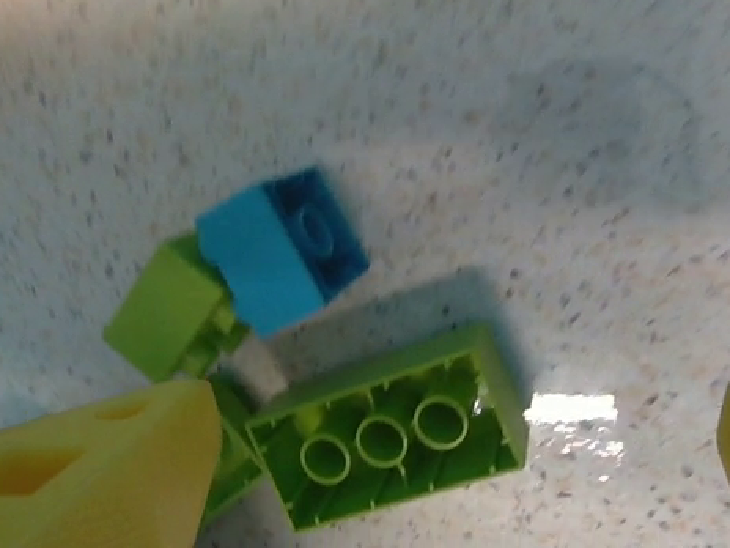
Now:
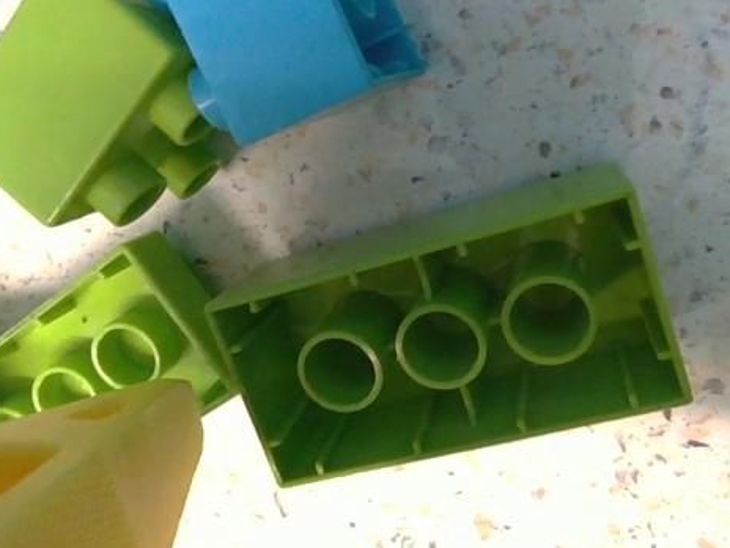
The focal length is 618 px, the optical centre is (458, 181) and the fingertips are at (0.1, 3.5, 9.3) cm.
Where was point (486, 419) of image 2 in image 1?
[413, 484]
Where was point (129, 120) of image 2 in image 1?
[202, 325]
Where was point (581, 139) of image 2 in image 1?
[467, 304]
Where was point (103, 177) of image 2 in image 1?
[188, 354]
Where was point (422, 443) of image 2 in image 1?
[376, 501]
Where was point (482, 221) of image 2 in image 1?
[398, 366]
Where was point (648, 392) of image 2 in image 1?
[501, 463]
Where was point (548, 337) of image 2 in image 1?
[444, 432]
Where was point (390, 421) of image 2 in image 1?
[357, 489]
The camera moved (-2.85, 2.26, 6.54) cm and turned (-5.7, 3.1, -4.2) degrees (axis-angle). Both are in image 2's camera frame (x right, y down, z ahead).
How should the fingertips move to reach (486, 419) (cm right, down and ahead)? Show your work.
Match in image 1: (413, 484)
Lens distortion: small
Without the rotation = (413, 484) rotated by (5.7, -3.1, 4.2) degrees = (363, 408)
Shift in x = 363 - 486 = -123 px
Pixels from centre = 363 - 458 = -95 px
Depth = (focal length * move right - pixels from centre * move ahead) / shift = (618 * (-2.85) - (-95) * 6.54) / (-123) = (-1761.3 - (-621.3)) / (-123) = -1140 / (-123) = 9.3 cm
Right of the camera = (x - centre x) * depth / focal length = (486 - 458) * 9.3 / 618 = 0.4 cm
Down from the camera = (y - centre y) * depth / focal length = (419 - 181) * 9.3 / 618 = 3.6 cm
From the fingertips = (right, down, depth) - fingertips = (0.4, 3.6, 9.3) - (0.1, 3.5, 9.3) = (0.3, 0.1, 0.0) cm
Would the fingertips close on that exact spot? yes
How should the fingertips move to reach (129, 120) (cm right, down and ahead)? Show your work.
Match in image 1: (202, 325)
Lens distortion: small
Without the rotation = (202, 325) rotated by (5.7, -3.1, 4.2) degrees = (159, 244)
Shift in y = 244 - 120 = 124 px
Pixels from centre = 244 - 181 = 63 px
Depth = (focal length * move down - pixels from centre * move ahead) / shift = (618 * 2.26 - 63 * 6.54) / 124 = (1396.68 - 412.02) / 124 = 984.66 / 124 = 7.9 cm
Right of the camera = (x - centre x) * depth / focal length = (129 - 458) * 7.9 / 618 = -4.2 cm
Down from the camera = (y - centre y) * depth / focal length = (120 - 181) * 7.9 / 618 = -0.8 cm
From the fingertips = (right, down, depth) - fingertips = (-4.2, -0.8, 7.9) - (0.1, 3.5, 9.3) = (-4.3, -4.3, -1.4) cm
Would the fingertips close on that exact spot? no
